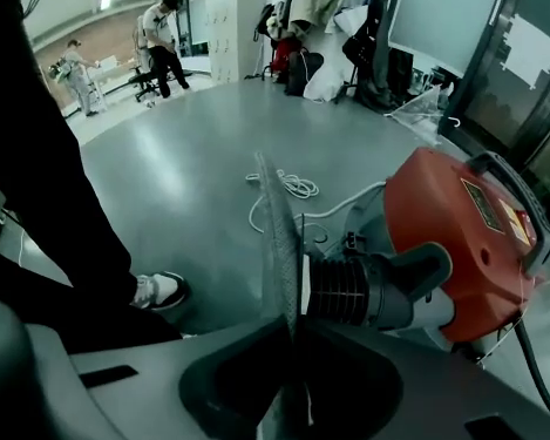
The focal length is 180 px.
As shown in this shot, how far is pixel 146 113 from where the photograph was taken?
1.368 metres

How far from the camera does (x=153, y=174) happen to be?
0.816 meters

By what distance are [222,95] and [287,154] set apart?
117.6cm

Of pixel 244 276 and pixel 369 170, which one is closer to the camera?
pixel 244 276

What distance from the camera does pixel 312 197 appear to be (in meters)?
0.707

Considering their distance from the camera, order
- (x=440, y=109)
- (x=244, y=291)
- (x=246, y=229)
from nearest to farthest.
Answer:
(x=244, y=291) → (x=246, y=229) → (x=440, y=109)

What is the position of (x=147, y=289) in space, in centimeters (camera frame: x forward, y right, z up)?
(41.3, -35.0, -18.2)

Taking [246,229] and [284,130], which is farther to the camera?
[284,130]

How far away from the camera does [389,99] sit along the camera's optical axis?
134.3 centimetres

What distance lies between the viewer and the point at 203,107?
1316 millimetres

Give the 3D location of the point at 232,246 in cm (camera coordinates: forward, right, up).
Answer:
(58.3, -14.1, -8.9)

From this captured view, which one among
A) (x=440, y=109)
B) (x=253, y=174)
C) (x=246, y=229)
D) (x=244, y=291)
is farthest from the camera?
(x=440, y=109)

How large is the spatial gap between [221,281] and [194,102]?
1634mm

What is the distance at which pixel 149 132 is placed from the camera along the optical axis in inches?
43.56

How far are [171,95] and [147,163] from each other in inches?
98.87

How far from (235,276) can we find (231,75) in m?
2.754

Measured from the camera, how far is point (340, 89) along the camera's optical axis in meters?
1.376

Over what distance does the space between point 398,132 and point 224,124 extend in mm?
1333

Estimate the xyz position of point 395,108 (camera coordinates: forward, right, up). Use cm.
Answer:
(132.8, 113.3, 109.9)

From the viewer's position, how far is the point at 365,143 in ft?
3.273

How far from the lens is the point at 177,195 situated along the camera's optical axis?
72.4 centimetres

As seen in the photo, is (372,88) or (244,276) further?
(372,88)

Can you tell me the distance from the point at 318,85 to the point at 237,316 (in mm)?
1771
